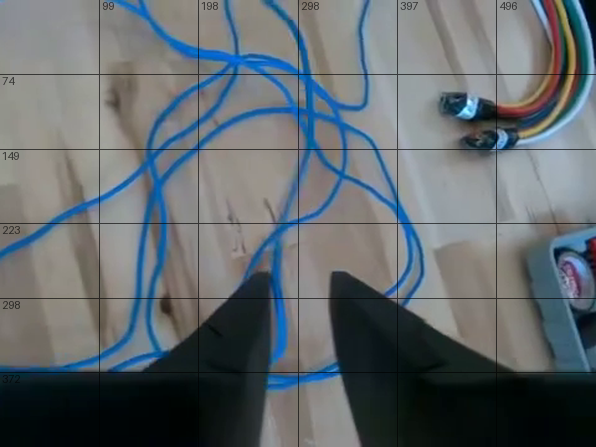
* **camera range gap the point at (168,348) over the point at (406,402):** 12.1 cm
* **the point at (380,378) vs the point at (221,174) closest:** the point at (380,378)
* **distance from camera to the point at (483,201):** 30.0 cm
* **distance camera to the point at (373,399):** 7.8 cm
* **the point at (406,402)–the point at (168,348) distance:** 14.8 cm
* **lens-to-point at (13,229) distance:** 16.8 cm
